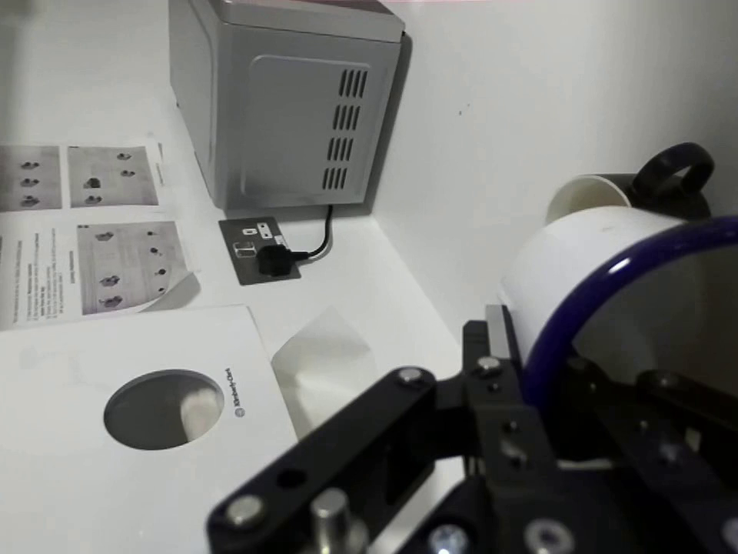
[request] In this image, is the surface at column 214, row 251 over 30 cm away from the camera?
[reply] Yes.
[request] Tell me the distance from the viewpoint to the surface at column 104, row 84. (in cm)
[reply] I'd estimate 104.5 cm.
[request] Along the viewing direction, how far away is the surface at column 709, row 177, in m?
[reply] Roughly 0.354 m.
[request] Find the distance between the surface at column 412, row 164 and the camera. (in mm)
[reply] About 757 mm.
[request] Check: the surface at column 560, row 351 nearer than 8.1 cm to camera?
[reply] No.
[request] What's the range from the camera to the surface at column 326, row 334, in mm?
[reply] Somewhere near 511 mm.
